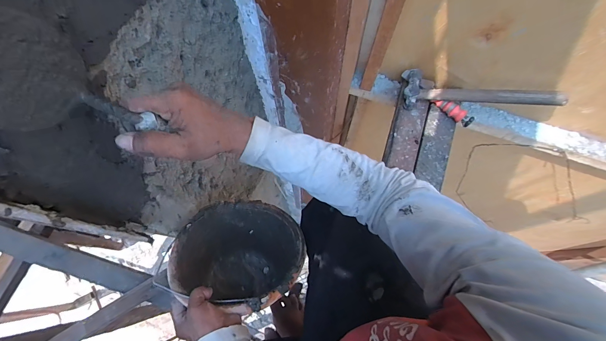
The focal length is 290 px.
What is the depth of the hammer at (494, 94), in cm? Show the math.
Edge pixels: (403, 97), (565, 94)
Real size across the view ≈ 37.5 cm
Apparent size = √((565 − 403)² + (97 − 94)²) = 162 px
Depth = focal length × real size ÷ apparent size = 290 × 37.5 ÷ 162 = 67.1 cm
